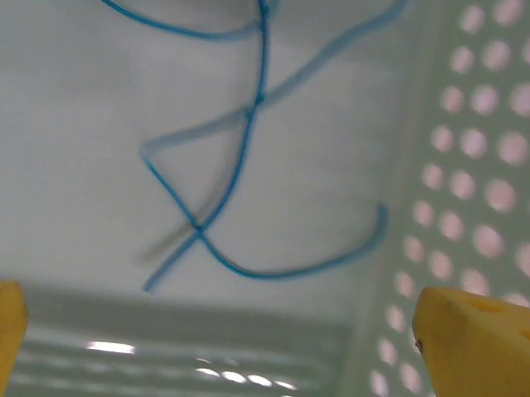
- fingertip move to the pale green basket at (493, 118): right 9 centimetres, up 3 centimetres and forward 5 centimetres
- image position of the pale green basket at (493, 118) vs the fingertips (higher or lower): higher
